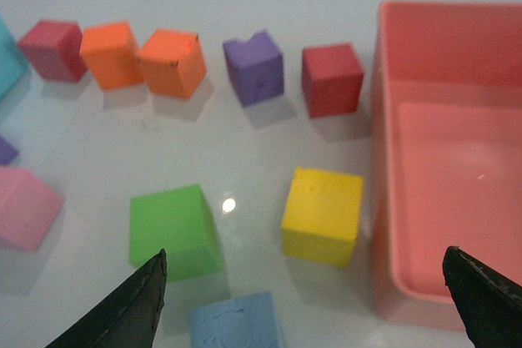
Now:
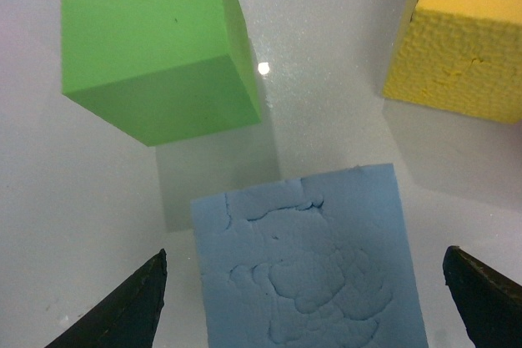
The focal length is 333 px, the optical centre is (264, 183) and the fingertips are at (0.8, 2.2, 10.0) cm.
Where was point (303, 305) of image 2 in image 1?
out of view
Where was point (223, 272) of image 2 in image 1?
[200, 341]
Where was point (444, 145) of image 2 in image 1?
[316, 280]
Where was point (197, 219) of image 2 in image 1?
[190, 318]
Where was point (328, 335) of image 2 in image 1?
out of view
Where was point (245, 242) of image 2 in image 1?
[211, 327]
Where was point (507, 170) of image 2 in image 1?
[345, 292]
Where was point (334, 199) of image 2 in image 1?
[248, 306]
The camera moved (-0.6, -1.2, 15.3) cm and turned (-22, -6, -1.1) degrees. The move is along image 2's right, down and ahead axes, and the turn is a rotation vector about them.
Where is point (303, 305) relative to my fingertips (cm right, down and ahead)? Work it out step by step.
In image 1: out of view, so can't triangulate
Estimated depth ≈ 9.0 cm
Right of the camera = (x − centre x) × depth ÷ focal length = (303 − 264) × 9.0 ÷ 333 = 1.1 cm
Down from the camera = (y − centre y) × depth ÷ focal length = (305 − 183) × 9.0 ÷ 333 = 3.3 cm
From the fingertips = (right, down, depth) − fingertips = (1.1, 3.3, 9.0) − (0.8, 2.2, 10.0) = (0.3, 1.1, -1.0) cm
Between the fingers? yes
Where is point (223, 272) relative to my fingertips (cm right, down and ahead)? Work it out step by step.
In image 1: (200, 341)
Lens distortion: small
With the camera's turn undone = (200, 341) rotated by (22, 6, 1.1) degrees = (239, 201)
Disparity in y = 201 − 272 = -71 px
Pixels from centre = 201 − 183 = 18 px
Depth = (focal length × move down − pixels from centre × move ahead) ÷ disparity = (333 × (-1.2) − 18 × 15.3) ÷ (-71) = (-399.6 − 275.4) ÷ (-71) = -675 ÷ (-71) = 9.5 cm
Right of the camera = (x − centre x) × depth ÷ focal length = (223 − 264) × 9.5 ÷ 333 = -1.2 cm
Down from the camera = (y − centre y) × depth ÷ focal length = (272 − 183) × 9.5 ÷ 333 = 2.5 cm
From the fingertips = (right, down, depth) − fingertips = (-1.2, 2.5, 9.5) − (0.8, 2.2, 10.0) = (-2.0, 0.3, -0.5) cm
Between the fingers? yes
